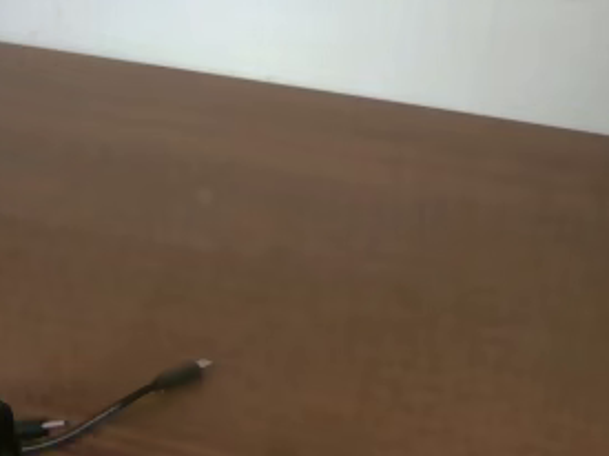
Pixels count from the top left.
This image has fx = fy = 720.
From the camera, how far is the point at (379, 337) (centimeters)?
36.9

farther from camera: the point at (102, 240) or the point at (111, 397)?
point at (102, 240)

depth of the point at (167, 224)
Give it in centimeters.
44.3

